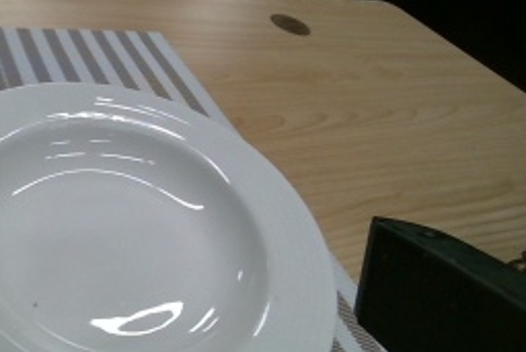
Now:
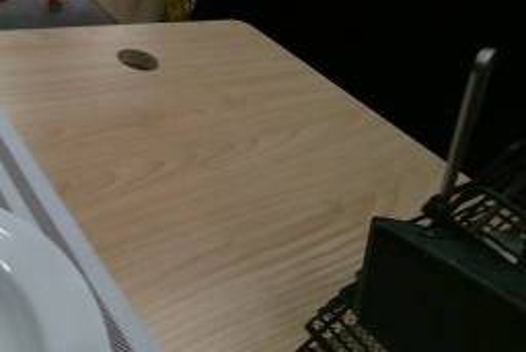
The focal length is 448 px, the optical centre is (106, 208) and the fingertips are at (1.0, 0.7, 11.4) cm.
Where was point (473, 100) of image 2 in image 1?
out of view
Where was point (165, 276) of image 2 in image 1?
[340, 211]
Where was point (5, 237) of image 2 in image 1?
[213, 145]
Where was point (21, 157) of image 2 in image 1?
[196, 90]
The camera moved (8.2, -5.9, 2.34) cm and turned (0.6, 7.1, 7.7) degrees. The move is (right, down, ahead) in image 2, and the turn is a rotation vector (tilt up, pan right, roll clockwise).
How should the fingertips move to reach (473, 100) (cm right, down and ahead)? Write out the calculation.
Same point in image 1: out of view, so can't triangulate
Depth by eye ≈ 15.5 cm
Right of the camera ≈ 12.9 cm
Down from the camera ≈ -3.8 cm
Offset = (right, down, depth) − fingertips = (12.9, -3.8, 15.5) − (1.0, 0.7, 11.4) = (11.9, -4.5, 4.1) cm
Would the fingertips close on that exact spot? no
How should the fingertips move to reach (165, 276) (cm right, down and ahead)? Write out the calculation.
Same point in image 1: (340, 211)
Lens distortion: small
Corrected for the turn = (340, 211) rotated by (-0.6, -7.1, -7.7) degrees = (272, 189)
Parallax in x = 272 − 165 = 107 px
Pixels from centre = 272 − 106 = 166 px
Depth = (focal length × move right − pixels from centre × move ahead) ÷ parallax = (448 × 8.2 − 166 × 2.34) ÷ 107 = (3673.6 − 388.44) ÷ 107 = 3285.16 ÷ 107 = 30.7 cm
Right of the camera = (x − centre x) × depth ÷ focal length = (165 − 106) × 30.7 ÷ 448 = 4.0 cm
Down from the camera = (y − centre y) × depth ÷ focal length = (276 − 208) × 30.7 ÷ 448 = 4.7 cm
Offset = (right, down, depth) − fingertips = (4.0, 4.7, 30.7) − (1.0, 0.7, 11.4) = (3.0, 4.0, 19.3) cm
Would the fingertips close on that exact spot? no
